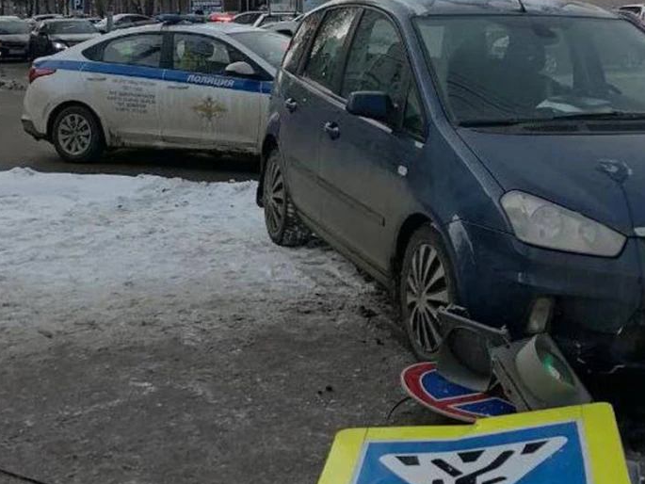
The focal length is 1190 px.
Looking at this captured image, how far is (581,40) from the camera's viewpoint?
590 cm

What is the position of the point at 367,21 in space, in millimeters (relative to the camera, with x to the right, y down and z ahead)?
(243, -1182, 6376)

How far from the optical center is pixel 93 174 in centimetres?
1147

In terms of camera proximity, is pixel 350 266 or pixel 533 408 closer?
pixel 533 408

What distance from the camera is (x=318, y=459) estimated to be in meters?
4.38

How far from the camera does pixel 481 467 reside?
3.84m

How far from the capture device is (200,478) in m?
4.22

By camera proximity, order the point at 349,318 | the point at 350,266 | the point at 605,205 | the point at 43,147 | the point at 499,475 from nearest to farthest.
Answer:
the point at 499,475 → the point at 605,205 → the point at 349,318 → the point at 350,266 → the point at 43,147

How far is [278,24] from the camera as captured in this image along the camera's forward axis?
26673 mm

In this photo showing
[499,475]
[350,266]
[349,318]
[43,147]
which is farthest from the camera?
[43,147]

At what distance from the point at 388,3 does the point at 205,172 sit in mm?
6178

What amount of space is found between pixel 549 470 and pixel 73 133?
32.5 ft

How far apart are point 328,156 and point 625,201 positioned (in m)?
2.28

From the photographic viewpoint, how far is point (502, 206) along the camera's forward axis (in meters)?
4.55

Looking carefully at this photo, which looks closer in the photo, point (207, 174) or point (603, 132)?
point (603, 132)

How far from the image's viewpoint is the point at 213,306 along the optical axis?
253 inches

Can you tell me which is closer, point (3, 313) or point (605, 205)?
point (605, 205)

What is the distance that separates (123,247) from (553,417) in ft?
14.4

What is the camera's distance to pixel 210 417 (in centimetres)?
482

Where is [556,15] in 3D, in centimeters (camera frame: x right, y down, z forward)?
(119, -116, 606)

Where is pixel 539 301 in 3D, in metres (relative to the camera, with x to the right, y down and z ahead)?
(0.81, 0.22, 4.40)

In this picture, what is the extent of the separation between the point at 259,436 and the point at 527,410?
1.06 meters

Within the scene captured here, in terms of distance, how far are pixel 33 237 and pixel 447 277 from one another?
4155 mm
